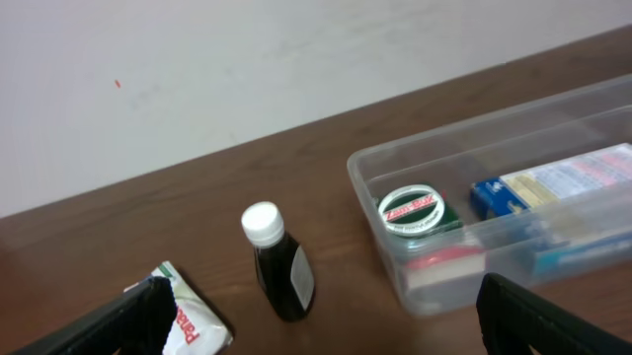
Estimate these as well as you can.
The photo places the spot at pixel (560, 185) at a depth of 12.1 in.
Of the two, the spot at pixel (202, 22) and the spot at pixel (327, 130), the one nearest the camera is the spot at pixel (202, 22).
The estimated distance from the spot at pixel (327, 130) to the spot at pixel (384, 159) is 11.2 in.
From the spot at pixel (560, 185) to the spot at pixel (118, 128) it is 25.3 in.
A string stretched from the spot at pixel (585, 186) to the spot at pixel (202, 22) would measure 21.2 in.
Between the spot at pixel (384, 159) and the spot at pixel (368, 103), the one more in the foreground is the spot at pixel (384, 159).
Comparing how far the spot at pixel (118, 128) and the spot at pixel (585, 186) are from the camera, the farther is the spot at pixel (118, 128).
